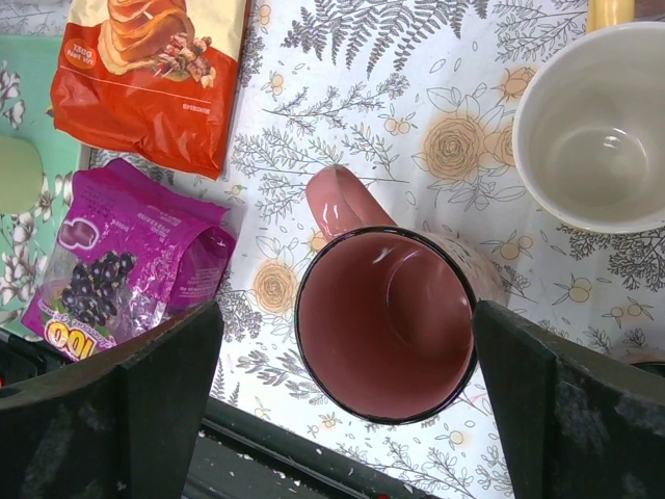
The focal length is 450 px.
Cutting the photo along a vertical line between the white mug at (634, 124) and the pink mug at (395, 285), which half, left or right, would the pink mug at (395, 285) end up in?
left

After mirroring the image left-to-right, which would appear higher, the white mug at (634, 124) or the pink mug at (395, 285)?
the white mug

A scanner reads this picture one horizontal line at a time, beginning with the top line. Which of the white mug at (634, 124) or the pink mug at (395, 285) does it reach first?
the white mug

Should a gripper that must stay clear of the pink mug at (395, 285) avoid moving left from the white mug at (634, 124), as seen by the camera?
yes

